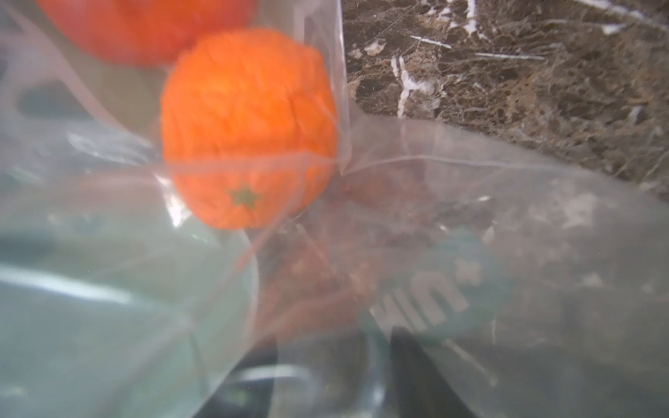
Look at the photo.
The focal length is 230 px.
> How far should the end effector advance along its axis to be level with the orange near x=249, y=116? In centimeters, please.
2.8 cm more.
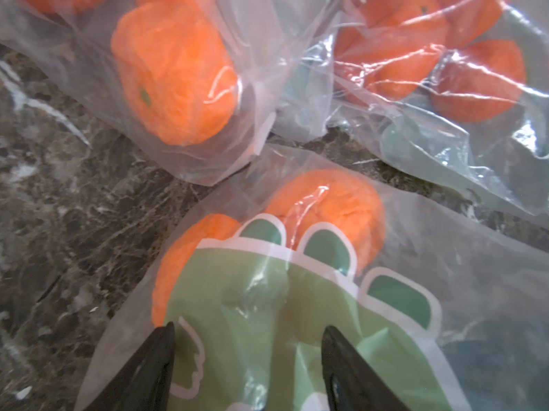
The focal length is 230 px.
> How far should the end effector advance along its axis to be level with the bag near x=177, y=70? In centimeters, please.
6.2 cm more.
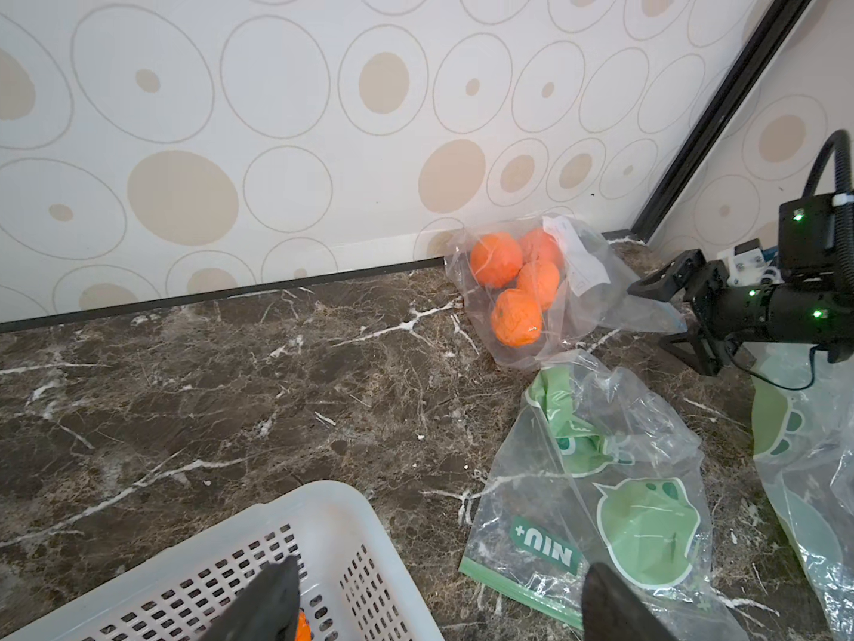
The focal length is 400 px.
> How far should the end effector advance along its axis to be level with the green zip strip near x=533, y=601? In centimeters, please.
16.7 cm more.
